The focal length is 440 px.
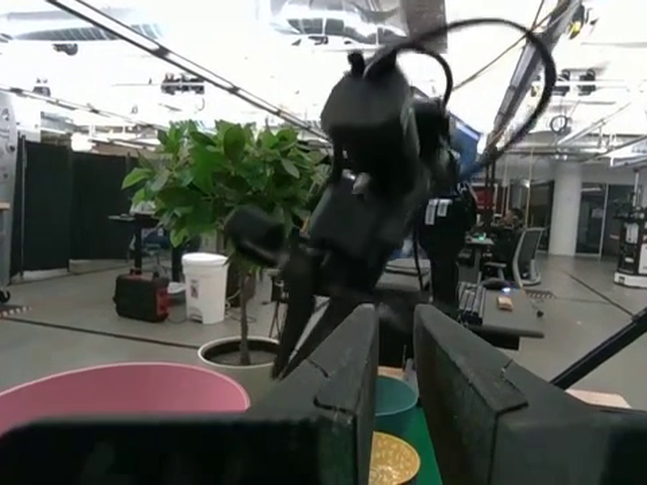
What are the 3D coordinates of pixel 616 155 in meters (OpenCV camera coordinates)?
(3.410, -1.014, 4.810)

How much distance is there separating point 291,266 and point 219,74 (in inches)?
198.93

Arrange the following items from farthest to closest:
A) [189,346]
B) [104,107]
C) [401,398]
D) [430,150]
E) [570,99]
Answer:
[104,107] → [570,99] → [189,346] → [401,398] → [430,150]

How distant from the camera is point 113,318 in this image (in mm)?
3986

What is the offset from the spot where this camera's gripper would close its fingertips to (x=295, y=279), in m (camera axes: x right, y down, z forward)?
(-0.038, 0.007, 0.210)

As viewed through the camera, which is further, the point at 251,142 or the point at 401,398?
the point at 401,398

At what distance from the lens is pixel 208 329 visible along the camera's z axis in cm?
379.9

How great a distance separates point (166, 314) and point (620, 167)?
17.080 feet

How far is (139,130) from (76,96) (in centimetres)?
74.0

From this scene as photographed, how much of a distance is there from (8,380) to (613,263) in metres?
5.854

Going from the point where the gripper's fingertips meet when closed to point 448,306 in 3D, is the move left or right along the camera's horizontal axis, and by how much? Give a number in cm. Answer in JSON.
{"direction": "right", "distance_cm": 17.9}

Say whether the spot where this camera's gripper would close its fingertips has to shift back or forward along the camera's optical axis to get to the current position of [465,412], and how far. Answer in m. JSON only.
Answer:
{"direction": "back", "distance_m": 0.039}

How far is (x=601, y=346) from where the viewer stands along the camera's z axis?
2.317 ft

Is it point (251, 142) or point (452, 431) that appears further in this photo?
point (251, 142)

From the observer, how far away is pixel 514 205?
16.451 feet

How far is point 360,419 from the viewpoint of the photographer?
0.207 ft

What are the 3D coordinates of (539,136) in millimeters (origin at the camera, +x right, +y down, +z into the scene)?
(2507, -1228, 4877)

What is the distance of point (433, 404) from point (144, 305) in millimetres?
4244

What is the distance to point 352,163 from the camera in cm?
31.7

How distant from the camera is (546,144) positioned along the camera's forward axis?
16.023 feet

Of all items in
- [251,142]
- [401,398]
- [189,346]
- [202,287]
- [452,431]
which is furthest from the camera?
[202,287]

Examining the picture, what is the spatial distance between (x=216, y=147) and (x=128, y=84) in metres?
5.366

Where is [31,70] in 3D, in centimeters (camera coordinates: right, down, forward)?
(-317.0, -187.3, 499.2)

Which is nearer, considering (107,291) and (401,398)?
(401,398)

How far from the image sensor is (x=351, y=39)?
4.140 metres

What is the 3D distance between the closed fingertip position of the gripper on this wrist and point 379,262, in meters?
0.209

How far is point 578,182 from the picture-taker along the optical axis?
4918 mm
